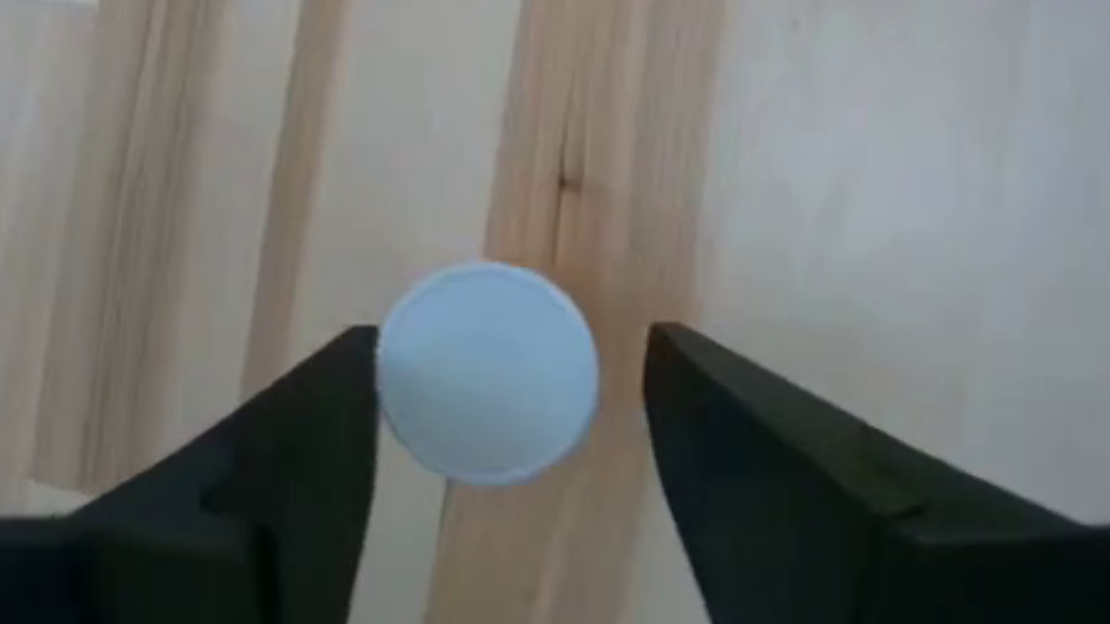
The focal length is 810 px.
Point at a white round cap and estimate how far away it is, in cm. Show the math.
Pixel: (484, 345)
Edges: (486, 263), (486, 484)
Span in pixels = 484 − 263 = 221 px
True span ≈ 2.6 cm
Depth = focal length × true span / span in pixels = 810 × 2.6 / 221 = 9.5 cm
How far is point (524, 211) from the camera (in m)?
0.15
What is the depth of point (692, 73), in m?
0.15
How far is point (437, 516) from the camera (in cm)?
15.7
